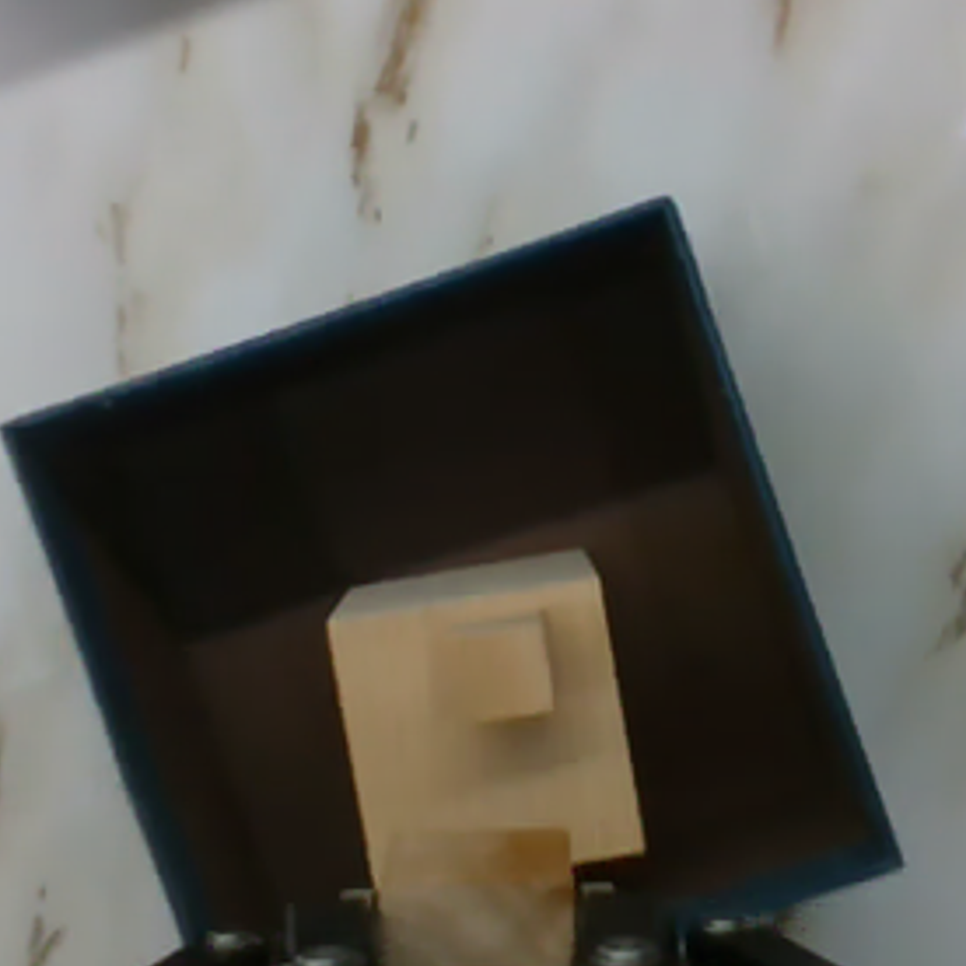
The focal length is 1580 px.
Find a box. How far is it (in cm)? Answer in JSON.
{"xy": [488, 414], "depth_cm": 38.8}
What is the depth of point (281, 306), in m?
0.39
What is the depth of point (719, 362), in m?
0.32
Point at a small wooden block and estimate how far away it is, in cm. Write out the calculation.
Pixel: (488, 656)
Opposite edges: (434, 679), (548, 663)
Span in pixels = √((548 − 434)² + (679 − 663)²) = 115 px
Actual span ≈ 2.4 cm
Depth = focal length × actual span ÷ span in pixels = 1580 × 2.4 ÷ 115 = 33.0 cm
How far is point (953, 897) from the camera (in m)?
0.40
